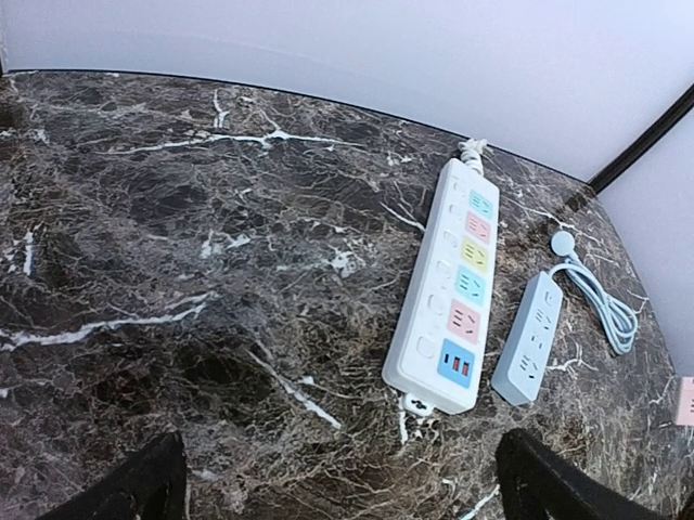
Which object has the greater depth, point 190,445 or point 572,202?
Answer:
Point 572,202.
Quick one: depth of point 182,226? Answer in mm.
Answer:
285mm.
What depth would a depth sensor at the camera report for point 239,339? Answer in mm.
Answer:
257mm.
Find the depth of point 431,504. Answer in mm.
Answer:
241mm.
